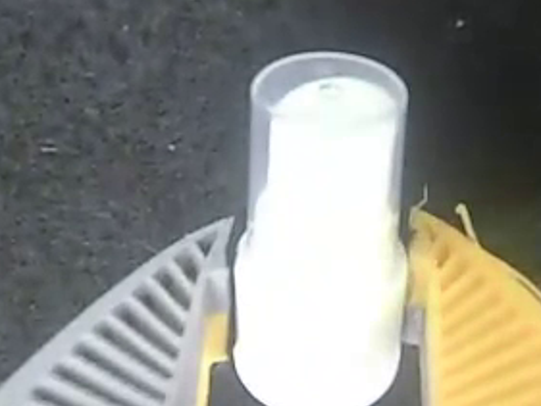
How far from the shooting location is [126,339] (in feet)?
0.349

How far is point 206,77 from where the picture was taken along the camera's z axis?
0.396ft

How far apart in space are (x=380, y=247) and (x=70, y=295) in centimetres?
5.5

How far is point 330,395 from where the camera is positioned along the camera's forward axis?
0.406 ft

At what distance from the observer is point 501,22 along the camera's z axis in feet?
0.370

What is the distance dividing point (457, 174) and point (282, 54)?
3.2 cm

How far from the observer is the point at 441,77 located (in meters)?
0.118

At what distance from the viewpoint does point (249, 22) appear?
115mm

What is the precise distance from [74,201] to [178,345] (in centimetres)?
3.7

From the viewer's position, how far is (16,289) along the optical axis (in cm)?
14.5

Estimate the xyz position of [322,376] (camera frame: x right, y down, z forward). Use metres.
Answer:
(0.007, 0.024, 0.122)

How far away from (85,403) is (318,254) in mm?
33

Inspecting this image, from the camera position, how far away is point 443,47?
115 millimetres

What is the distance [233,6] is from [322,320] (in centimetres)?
4.3

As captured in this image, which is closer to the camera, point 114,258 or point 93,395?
point 93,395

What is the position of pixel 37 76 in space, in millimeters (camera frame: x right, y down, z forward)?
(-32, -17, 122)

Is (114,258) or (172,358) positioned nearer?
(172,358)

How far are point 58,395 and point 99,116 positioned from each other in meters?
0.042

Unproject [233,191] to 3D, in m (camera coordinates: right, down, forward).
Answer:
(-0.005, -0.002, 0.131)

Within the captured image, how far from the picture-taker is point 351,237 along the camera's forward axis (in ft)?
0.369
